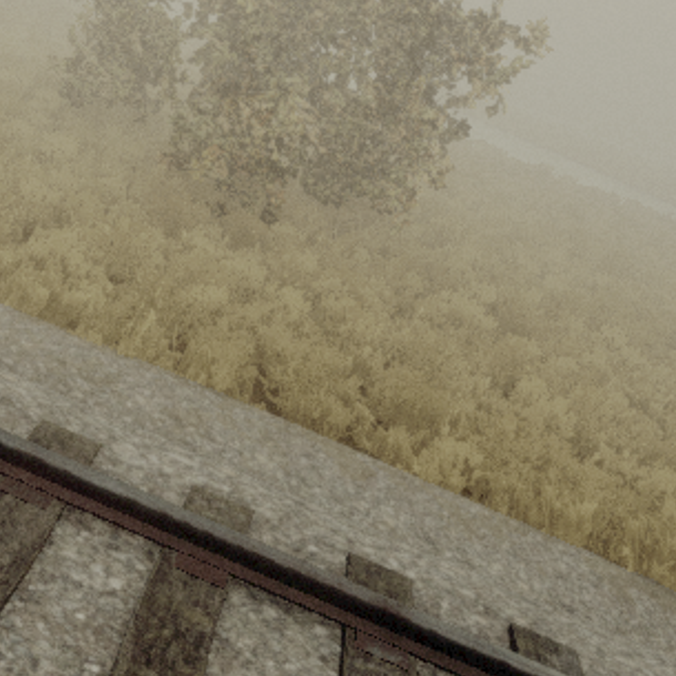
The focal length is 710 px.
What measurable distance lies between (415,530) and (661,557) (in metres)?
2.27

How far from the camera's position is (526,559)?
580 centimetres

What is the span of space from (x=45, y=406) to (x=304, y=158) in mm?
7507

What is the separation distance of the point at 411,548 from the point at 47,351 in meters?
3.01

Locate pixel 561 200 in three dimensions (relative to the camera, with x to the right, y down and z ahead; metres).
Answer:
(6.65, -4.29, 22.14)

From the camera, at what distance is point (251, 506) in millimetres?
4726

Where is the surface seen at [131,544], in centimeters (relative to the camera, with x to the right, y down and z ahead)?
(-116, 111, 404)

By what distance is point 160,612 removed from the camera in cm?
371

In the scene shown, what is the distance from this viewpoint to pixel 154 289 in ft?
22.3

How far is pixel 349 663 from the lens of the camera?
3991 millimetres

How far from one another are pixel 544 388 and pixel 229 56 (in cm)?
634

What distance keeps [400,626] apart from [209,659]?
1096 millimetres

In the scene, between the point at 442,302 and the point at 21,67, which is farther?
the point at 21,67

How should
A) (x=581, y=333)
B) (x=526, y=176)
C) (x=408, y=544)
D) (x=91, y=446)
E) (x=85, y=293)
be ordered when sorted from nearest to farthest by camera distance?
(x=91, y=446) → (x=408, y=544) → (x=85, y=293) → (x=581, y=333) → (x=526, y=176)

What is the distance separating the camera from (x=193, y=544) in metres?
4.12

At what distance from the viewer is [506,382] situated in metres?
9.29

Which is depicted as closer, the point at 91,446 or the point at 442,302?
the point at 91,446

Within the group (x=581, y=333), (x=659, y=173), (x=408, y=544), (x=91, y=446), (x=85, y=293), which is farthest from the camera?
(x=659, y=173)

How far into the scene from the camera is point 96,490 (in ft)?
13.1

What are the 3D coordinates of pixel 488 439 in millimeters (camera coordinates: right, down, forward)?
(1464, 954, 7713)

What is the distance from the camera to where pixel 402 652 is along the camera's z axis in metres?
4.20
